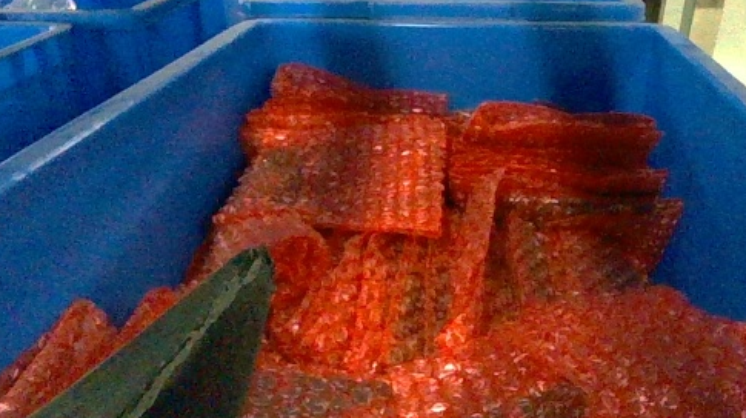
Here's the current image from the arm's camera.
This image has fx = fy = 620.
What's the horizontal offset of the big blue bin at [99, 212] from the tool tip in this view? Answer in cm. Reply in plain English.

The arm's lateral step to align the jaws with the big blue bin at [99, 212] is 18.2cm left.

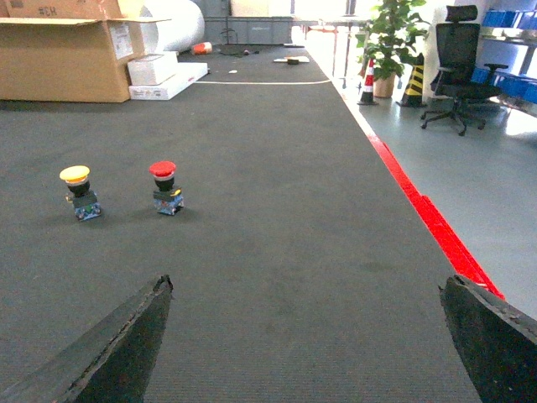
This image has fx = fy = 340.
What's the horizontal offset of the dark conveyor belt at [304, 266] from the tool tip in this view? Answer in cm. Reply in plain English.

The arm's lateral step to align the jaws with the dark conveyor belt at [304, 266] is 2.6cm right.

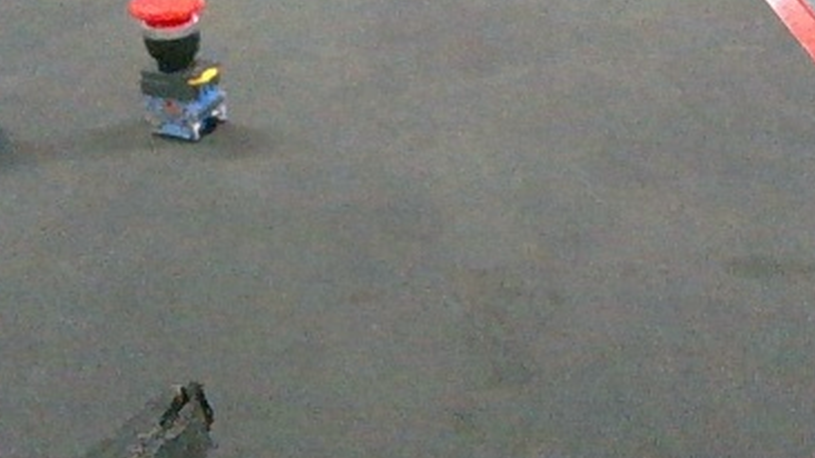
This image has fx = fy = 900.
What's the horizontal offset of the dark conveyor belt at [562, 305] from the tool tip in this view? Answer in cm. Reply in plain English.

The arm's lateral step to align the jaws with the dark conveyor belt at [562, 305] is 2.2cm right.

